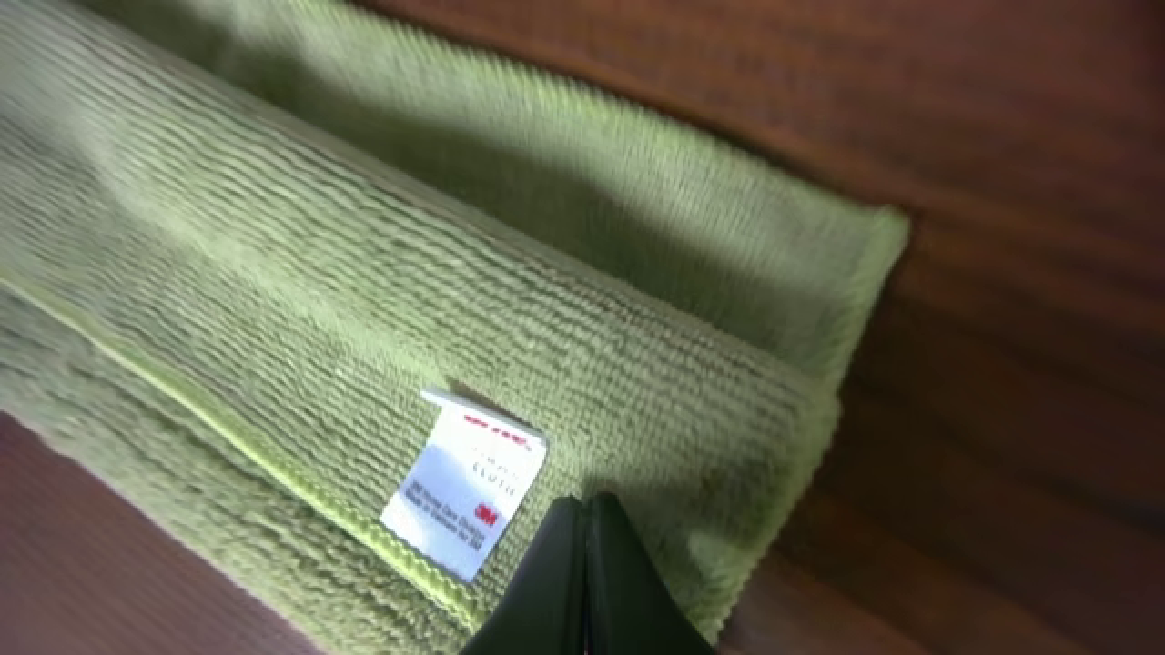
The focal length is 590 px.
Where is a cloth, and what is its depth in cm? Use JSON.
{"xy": [341, 217], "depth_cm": 10.2}
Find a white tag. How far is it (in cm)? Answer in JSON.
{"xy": [455, 501], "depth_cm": 10.1}
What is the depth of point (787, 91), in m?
0.100
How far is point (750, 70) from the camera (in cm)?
10.2
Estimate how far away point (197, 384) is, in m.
0.117
